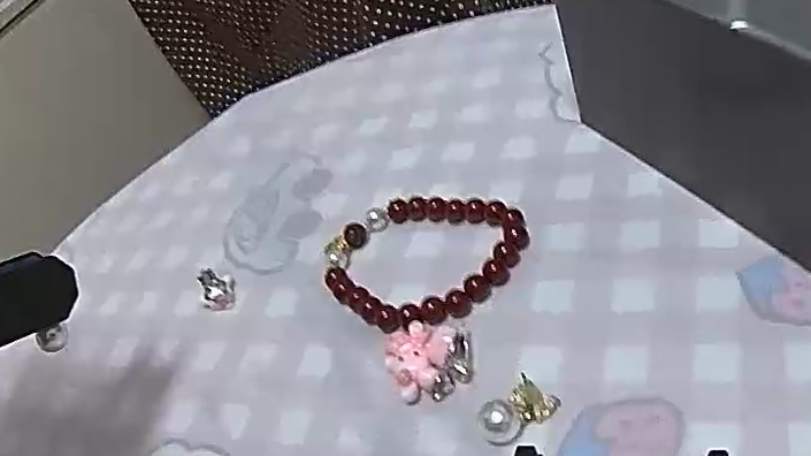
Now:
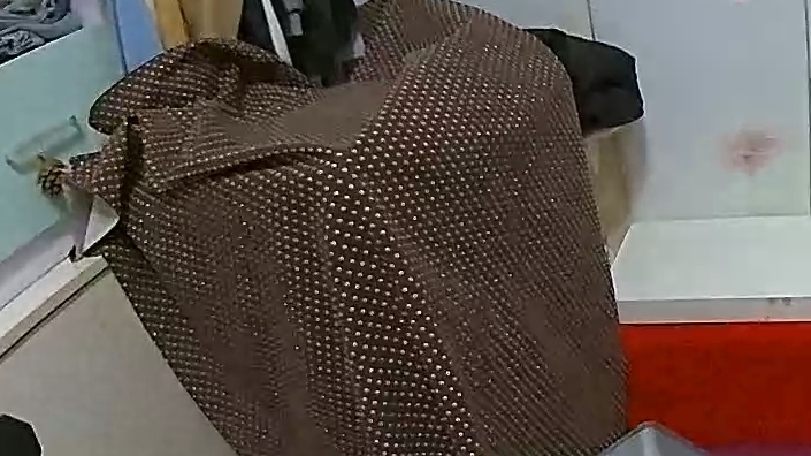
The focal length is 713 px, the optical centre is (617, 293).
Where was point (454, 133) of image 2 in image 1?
out of view
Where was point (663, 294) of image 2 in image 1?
out of view
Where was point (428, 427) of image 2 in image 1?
hidden
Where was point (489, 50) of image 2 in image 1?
out of view
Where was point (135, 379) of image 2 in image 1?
[123, 68]
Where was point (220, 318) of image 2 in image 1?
out of view
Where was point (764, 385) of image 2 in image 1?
hidden
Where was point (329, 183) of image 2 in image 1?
out of view
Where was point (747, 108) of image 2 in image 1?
out of view
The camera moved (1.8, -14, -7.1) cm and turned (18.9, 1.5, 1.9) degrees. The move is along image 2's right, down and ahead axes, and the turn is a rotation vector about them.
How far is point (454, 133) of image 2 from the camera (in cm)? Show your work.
In image 1: out of view, so can't triangulate
Depth ≈ 77.2 cm
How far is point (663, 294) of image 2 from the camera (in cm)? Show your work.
In image 1: out of view, so can't triangulate
Depth ≈ 118.9 cm
